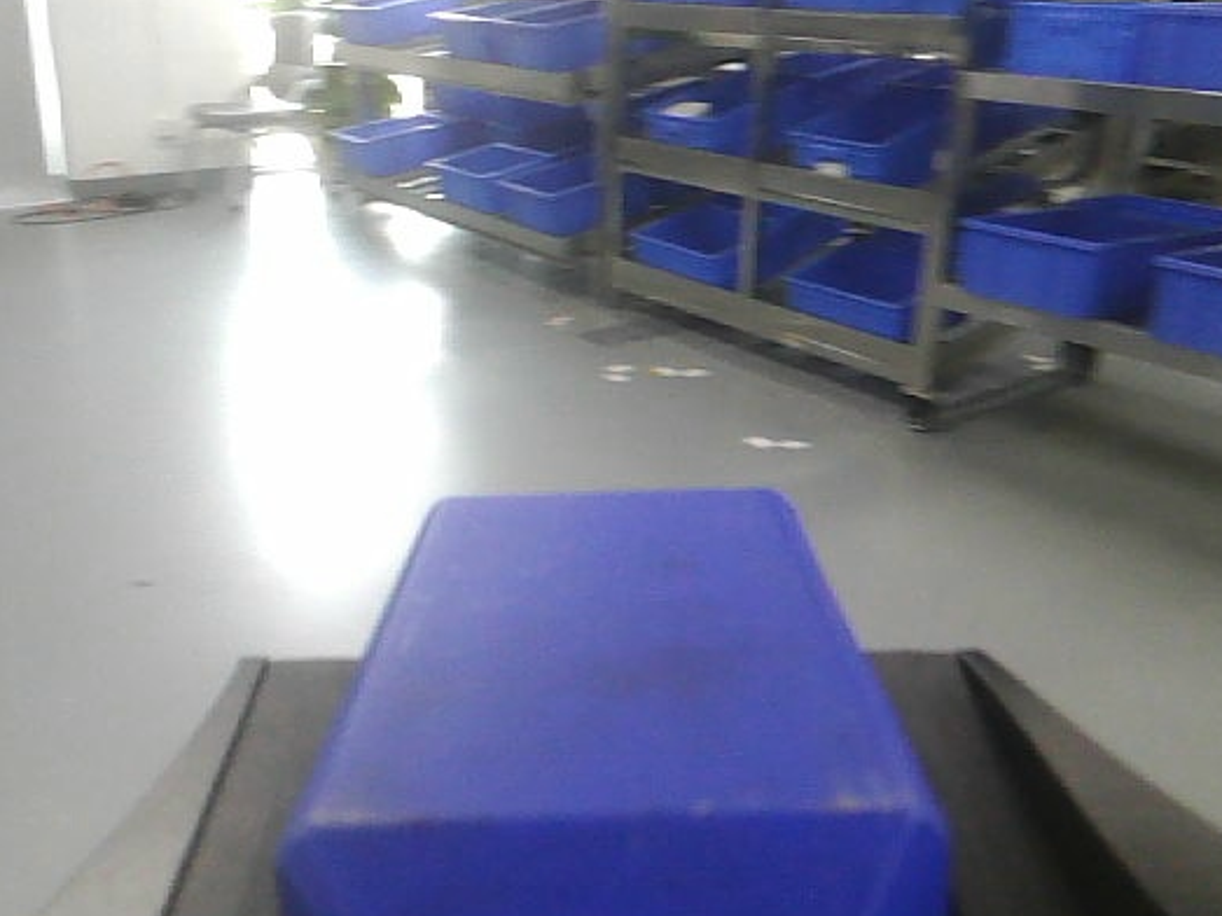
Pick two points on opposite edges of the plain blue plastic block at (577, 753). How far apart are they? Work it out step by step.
Actual span ≈ 4.0 cm
Edge pixels: (323, 753), (912, 753)
Apparent span = 912 - 323 = 589 px
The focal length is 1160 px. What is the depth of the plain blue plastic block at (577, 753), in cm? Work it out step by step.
Depth = focal length * actual span / apparent span = 1160 * 4.0 / 589 = 7.9 cm
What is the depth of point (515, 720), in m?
0.084
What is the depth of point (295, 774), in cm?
9.7
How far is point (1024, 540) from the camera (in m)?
2.236
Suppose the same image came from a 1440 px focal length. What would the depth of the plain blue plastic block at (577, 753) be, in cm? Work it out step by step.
Depth = focal length * actual span / apparent span = 1440 * 4.0 / 589 = 9.8 cm
